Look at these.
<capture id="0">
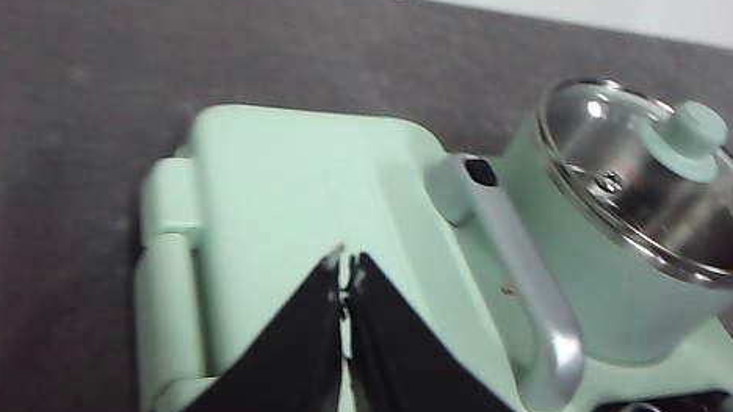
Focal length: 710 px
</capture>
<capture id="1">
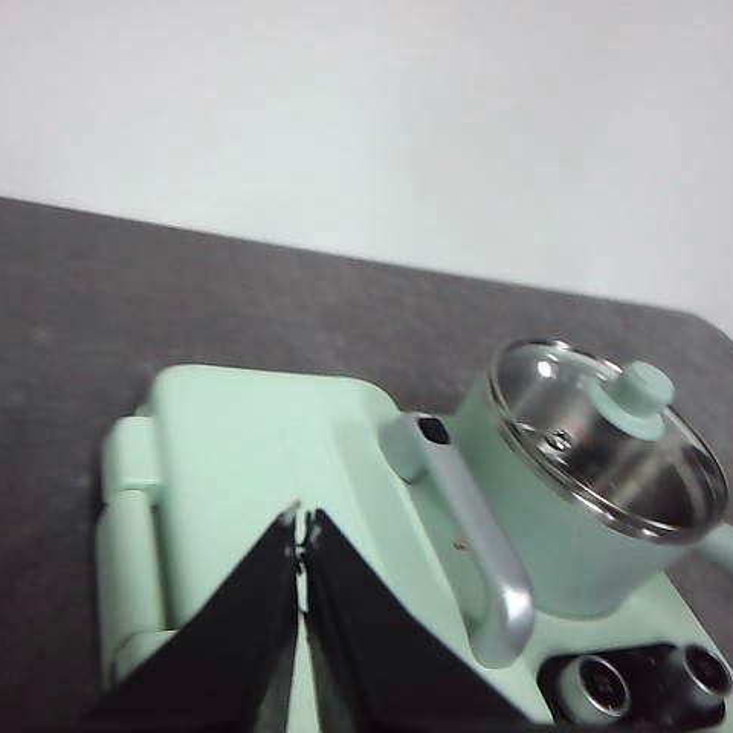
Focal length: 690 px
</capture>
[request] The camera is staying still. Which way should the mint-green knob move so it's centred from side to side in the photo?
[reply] left
